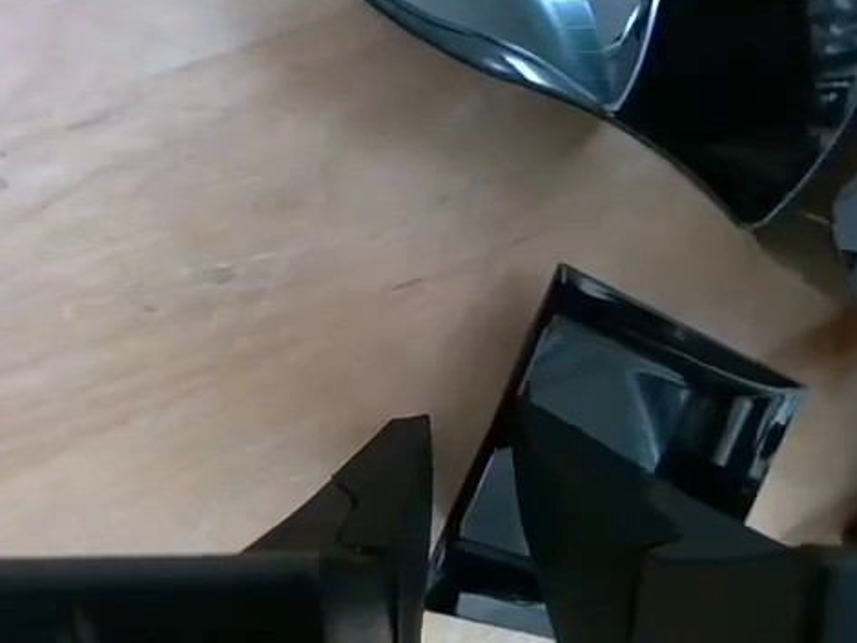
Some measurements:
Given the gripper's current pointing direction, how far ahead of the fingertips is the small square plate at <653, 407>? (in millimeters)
14 mm
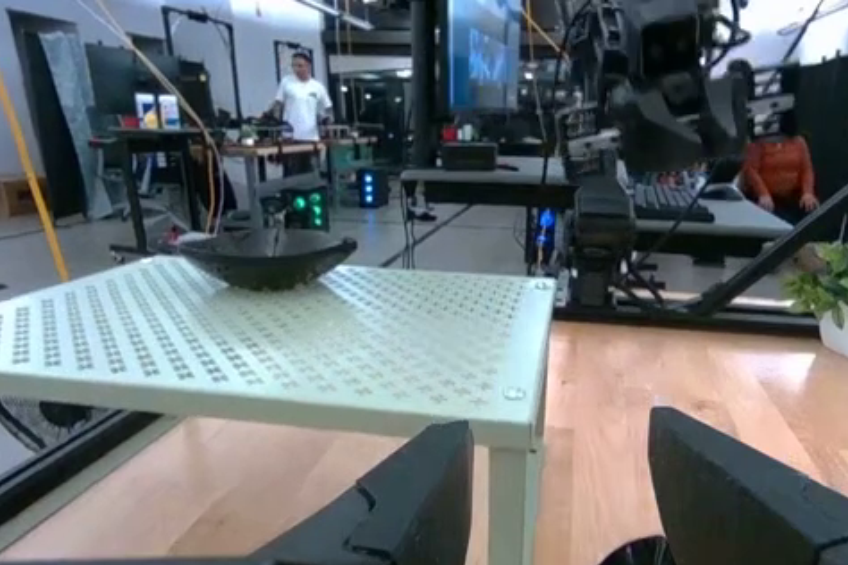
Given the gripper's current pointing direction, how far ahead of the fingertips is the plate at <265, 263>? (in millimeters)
251 mm
